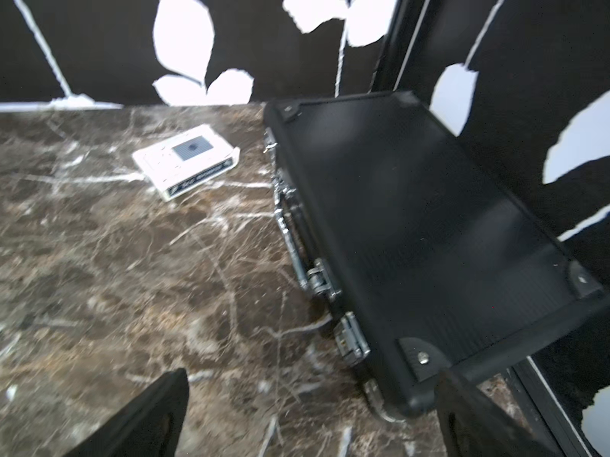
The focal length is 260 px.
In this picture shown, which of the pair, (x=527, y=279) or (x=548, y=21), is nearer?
(x=527, y=279)

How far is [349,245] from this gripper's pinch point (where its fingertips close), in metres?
0.11

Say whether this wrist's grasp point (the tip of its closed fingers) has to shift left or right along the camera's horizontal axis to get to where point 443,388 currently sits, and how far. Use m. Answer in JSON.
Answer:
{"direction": "right", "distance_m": 0.046}

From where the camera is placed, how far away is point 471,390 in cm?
7.7

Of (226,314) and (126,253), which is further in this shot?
(126,253)

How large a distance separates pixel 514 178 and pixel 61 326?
427 mm

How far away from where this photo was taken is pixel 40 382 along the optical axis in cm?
17.8

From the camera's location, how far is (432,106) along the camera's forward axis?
0.35 meters

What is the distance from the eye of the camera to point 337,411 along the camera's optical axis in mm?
183

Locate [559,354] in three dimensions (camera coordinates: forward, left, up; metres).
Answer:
(0.239, -0.243, -0.112)

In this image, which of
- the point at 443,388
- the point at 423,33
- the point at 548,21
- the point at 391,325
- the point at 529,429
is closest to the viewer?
the point at 443,388

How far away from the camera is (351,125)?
0.923ft

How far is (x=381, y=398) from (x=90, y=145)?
39.3cm

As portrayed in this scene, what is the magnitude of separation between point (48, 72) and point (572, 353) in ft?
2.14

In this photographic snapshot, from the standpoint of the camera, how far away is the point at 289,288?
0.762 feet

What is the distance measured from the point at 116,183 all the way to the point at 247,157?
14.5 centimetres

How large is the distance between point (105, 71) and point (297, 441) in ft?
1.49

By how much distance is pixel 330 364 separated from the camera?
0.657 feet

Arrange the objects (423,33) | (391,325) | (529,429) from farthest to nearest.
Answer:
(423,33)
(529,429)
(391,325)

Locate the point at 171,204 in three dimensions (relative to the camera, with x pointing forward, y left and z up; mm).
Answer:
(274, 142, 24)

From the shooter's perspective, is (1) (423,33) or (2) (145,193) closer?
(2) (145,193)

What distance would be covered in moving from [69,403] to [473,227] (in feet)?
1.07

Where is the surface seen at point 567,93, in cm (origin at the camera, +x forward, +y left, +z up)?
(21.7, -22.4, 10.7)

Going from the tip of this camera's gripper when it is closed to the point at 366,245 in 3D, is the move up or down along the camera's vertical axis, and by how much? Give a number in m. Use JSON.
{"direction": "up", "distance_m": 0.040}

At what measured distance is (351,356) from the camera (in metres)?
0.17

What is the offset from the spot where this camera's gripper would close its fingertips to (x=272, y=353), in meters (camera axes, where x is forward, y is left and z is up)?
(0.107, 0.028, -0.040)

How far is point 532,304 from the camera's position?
0.18 meters
